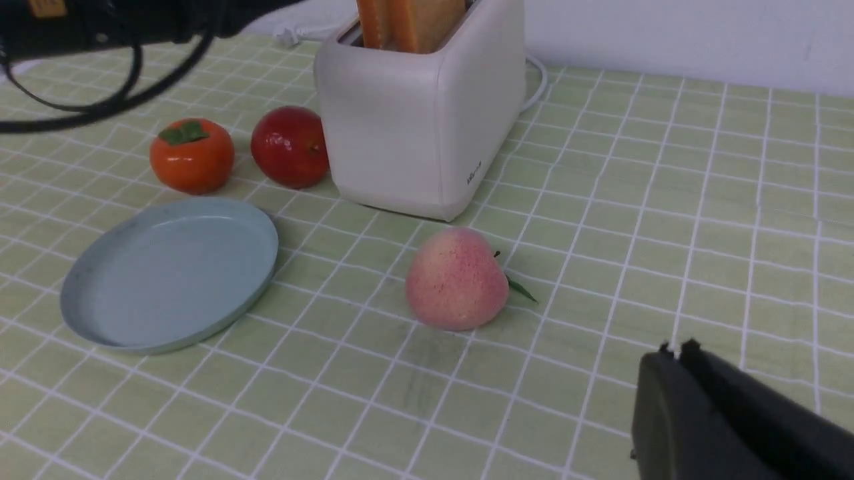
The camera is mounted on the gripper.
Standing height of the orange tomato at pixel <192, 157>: 6 centimeters
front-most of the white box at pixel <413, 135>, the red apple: the white box
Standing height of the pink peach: 7 centimeters
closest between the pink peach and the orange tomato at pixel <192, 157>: the pink peach
